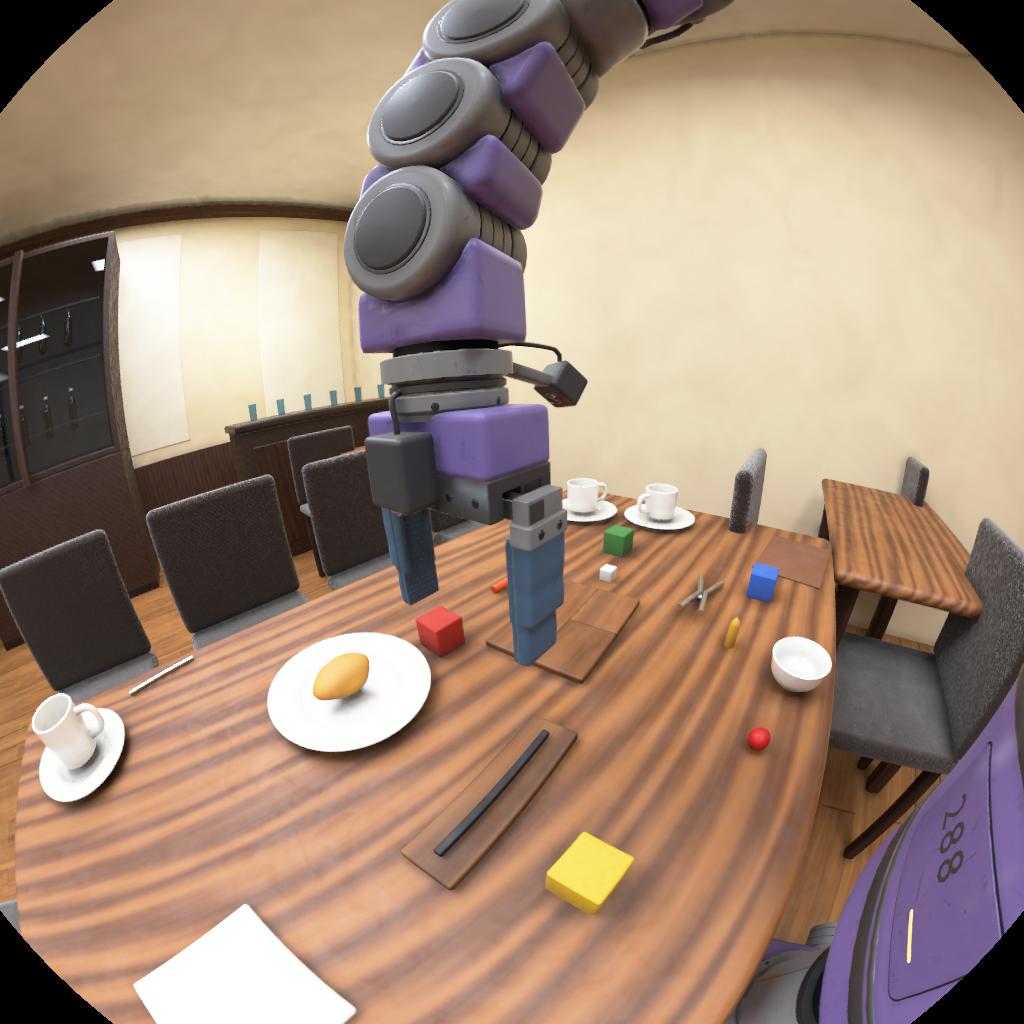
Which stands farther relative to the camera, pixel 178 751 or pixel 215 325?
pixel 215 325

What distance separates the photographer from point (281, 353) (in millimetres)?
3138

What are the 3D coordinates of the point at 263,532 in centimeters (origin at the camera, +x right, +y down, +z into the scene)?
(-77.5, 6.4, 105.0)

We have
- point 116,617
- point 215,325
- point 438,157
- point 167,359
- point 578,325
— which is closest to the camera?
point 438,157

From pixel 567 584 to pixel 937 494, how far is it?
186.0 centimetres

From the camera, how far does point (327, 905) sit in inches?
7.23

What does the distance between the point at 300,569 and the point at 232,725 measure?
2.294m

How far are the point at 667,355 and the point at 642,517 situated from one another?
121.1cm

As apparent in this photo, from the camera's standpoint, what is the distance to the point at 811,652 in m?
0.406

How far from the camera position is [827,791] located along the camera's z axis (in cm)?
71.2

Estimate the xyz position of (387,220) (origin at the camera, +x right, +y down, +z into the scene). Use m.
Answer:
(-0.055, -0.128, 0.132)

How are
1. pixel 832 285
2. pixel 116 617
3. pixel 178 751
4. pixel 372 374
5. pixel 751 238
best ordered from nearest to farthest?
1. pixel 178 751
2. pixel 116 617
3. pixel 832 285
4. pixel 751 238
5. pixel 372 374

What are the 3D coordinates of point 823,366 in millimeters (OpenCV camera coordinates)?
(1391, -650, 1272)

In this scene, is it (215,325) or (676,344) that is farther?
(215,325)

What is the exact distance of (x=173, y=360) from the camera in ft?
7.668

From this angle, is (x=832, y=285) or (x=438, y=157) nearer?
(x=438, y=157)

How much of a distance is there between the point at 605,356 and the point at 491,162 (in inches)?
82.09

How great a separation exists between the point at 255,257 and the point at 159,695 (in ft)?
13.185

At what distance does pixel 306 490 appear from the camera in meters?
1.160

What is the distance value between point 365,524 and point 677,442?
60.84 inches

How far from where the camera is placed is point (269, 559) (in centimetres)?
107.7

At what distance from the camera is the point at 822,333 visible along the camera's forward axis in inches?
48.17

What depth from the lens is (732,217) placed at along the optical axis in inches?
50.49
